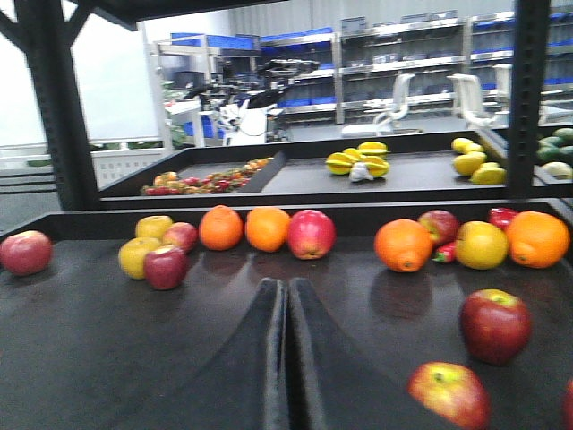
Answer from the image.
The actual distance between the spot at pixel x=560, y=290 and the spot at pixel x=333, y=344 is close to 0.729 m.
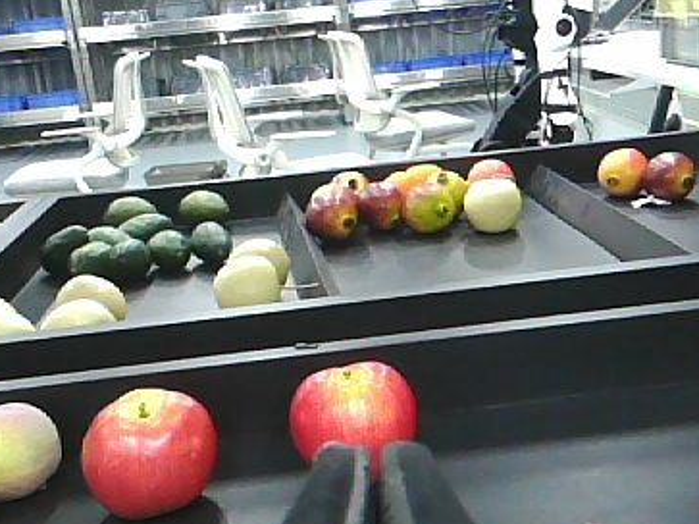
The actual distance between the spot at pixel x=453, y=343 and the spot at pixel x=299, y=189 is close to 0.842 m.
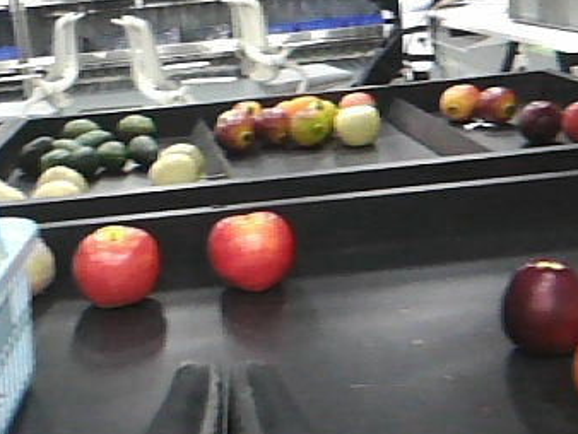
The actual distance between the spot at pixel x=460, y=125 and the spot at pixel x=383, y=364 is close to 1.080 m.
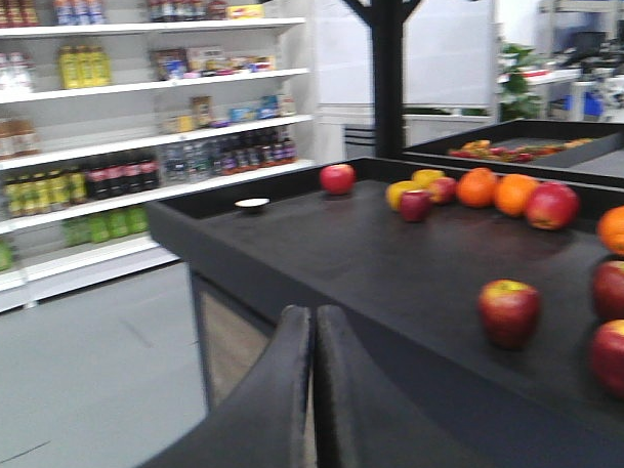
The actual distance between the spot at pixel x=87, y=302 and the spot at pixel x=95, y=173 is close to 0.730 m.
